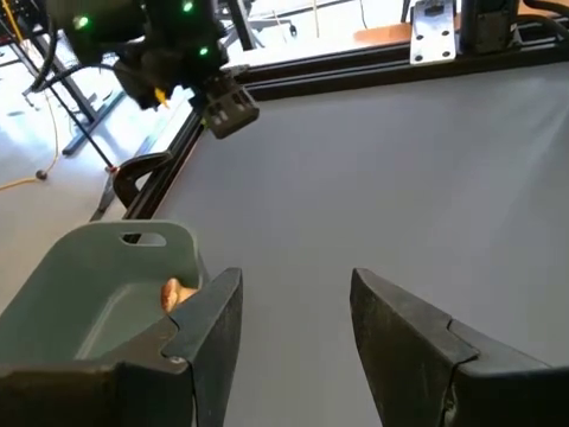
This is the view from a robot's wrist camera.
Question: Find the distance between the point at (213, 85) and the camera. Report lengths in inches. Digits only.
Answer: 15.8

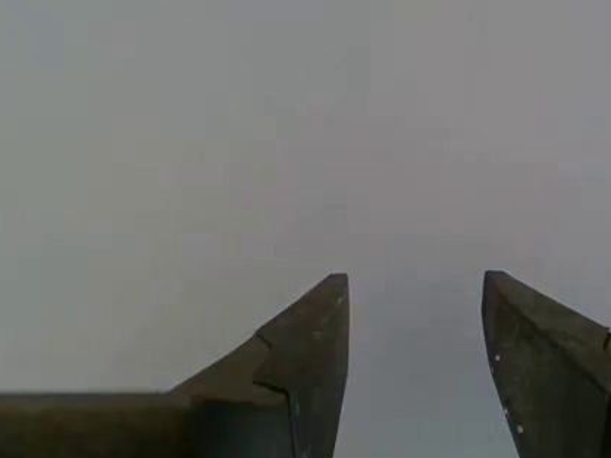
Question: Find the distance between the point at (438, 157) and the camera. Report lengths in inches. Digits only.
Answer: 5.8

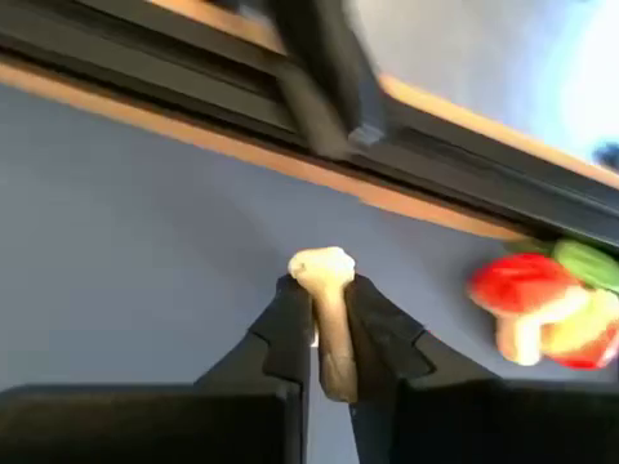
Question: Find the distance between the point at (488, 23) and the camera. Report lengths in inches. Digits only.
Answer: 6.4

